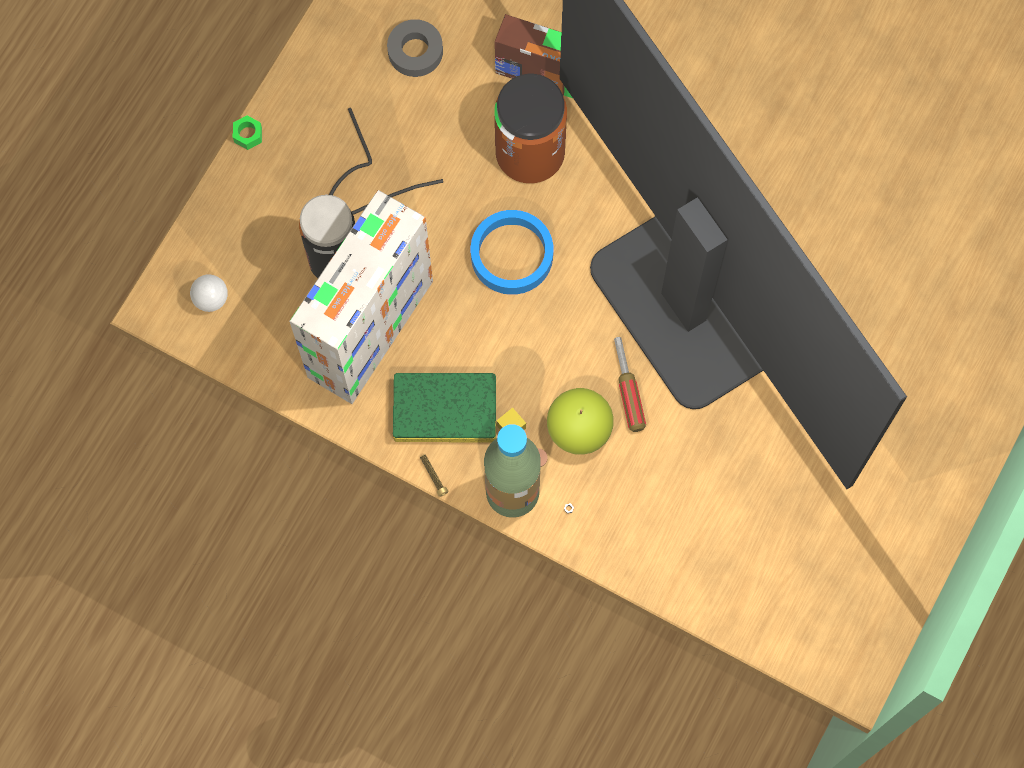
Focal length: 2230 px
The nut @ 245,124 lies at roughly 2.61 m from the camera.
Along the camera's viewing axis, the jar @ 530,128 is 2.46 m out.
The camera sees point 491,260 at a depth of 2.57 m.
